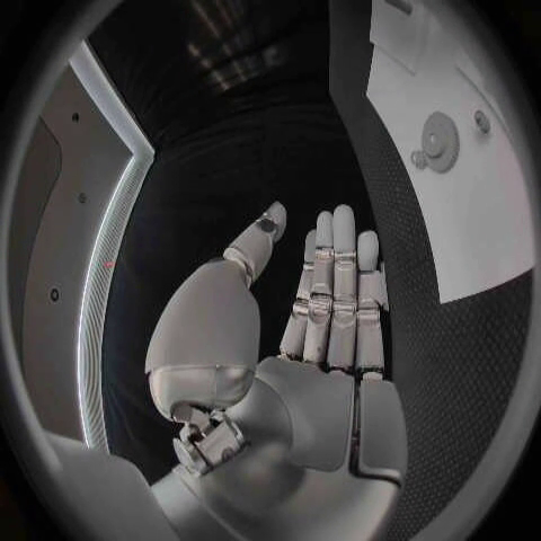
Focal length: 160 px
In camera coordinates, point (x=406, y=223) has a depth of 203 mm.
The range from the camera to point (x=393, y=273) is 258 mm.
Looking through the camera, point (x=390, y=198) is about 247 mm away.
The camera is separated from point (x=395, y=287) by 256 mm.
distance from point (x=406, y=223) to point (x=395, y=287) is roughly 109 mm
The camera is separated from point (x=396, y=311) by 250 mm.
